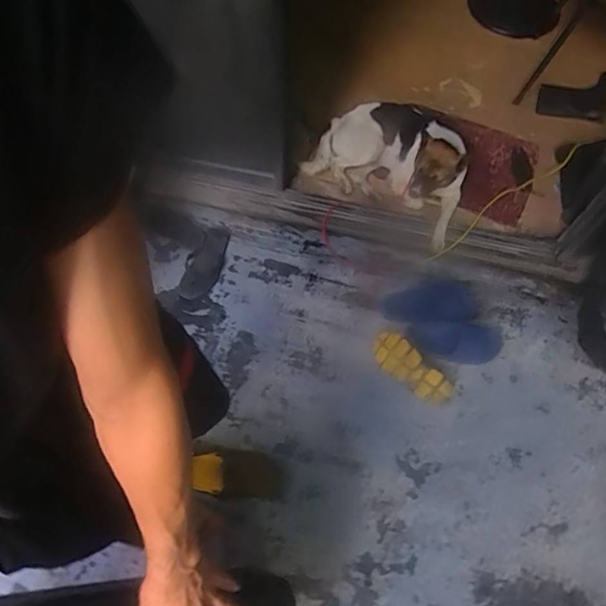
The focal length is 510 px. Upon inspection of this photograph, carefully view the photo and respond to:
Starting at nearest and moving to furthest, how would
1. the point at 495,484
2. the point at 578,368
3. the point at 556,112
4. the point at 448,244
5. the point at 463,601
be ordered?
1. the point at 463,601
2. the point at 495,484
3. the point at 578,368
4. the point at 448,244
5. the point at 556,112

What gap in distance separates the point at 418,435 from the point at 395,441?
0.223 ft

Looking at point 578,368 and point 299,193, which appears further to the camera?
point 299,193

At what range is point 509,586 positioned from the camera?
1.35 metres

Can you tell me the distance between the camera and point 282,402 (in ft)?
5.12

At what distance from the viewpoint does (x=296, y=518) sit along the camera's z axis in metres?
1.41

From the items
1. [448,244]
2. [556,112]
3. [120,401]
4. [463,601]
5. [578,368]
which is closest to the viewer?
[120,401]

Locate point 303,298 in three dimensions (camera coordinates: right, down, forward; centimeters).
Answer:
(0.1, -1.4, 169.3)

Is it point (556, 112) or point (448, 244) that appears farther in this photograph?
point (556, 112)

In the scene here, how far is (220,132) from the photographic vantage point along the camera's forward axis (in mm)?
1817

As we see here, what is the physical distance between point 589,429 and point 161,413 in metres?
1.53

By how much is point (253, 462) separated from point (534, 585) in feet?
2.69

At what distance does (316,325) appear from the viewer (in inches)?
65.05

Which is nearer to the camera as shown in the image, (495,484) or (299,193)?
(495,484)

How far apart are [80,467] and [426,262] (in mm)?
1490

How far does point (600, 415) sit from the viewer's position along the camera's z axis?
1.57 metres

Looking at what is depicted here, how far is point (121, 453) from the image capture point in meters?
0.44

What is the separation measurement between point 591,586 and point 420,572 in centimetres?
46.8

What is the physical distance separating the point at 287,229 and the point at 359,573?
1095mm

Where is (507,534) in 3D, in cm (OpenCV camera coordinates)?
(56.3, 63.7, 140.1)

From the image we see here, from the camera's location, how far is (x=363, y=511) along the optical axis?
141.4 cm

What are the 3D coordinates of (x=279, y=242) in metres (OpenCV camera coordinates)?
(-0.082, -0.211, 1.791)

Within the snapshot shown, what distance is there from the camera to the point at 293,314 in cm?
166.9
